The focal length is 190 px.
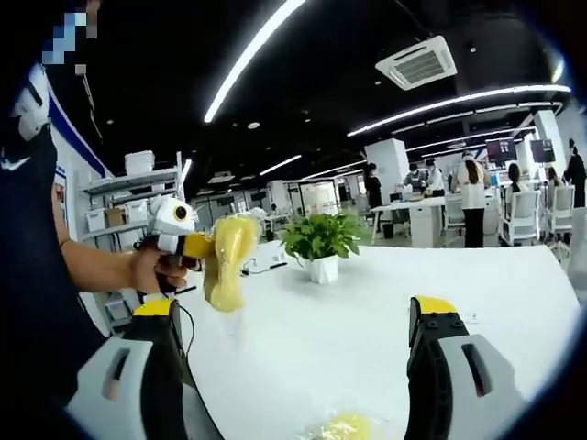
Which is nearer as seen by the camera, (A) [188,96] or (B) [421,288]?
(B) [421,288]

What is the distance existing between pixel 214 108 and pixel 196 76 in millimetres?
582

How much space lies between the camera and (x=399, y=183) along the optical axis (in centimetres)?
470.7

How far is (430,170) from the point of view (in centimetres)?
341.4

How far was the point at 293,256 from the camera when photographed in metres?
0.956

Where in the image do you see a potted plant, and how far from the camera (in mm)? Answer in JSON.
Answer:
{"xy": [321, 243], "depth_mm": 737}

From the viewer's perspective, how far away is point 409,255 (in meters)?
0.924

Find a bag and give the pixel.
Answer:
(344, 427)

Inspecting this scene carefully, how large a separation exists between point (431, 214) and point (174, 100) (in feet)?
13.886

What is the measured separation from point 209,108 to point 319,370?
2906 mm

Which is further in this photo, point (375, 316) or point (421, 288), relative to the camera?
point (421, 288)

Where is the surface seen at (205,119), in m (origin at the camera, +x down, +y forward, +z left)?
(-1.482, 2.442, 1.355)

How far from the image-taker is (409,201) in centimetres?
330.1

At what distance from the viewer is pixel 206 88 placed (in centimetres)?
198.1

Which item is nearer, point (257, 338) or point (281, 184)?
point (257, 338)

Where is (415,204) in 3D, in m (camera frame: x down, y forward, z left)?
(-0.203, 2.733, -1.958)

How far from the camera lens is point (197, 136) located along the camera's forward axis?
10.533 ft

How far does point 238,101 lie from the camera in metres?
2.508

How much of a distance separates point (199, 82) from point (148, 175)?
1337 mm
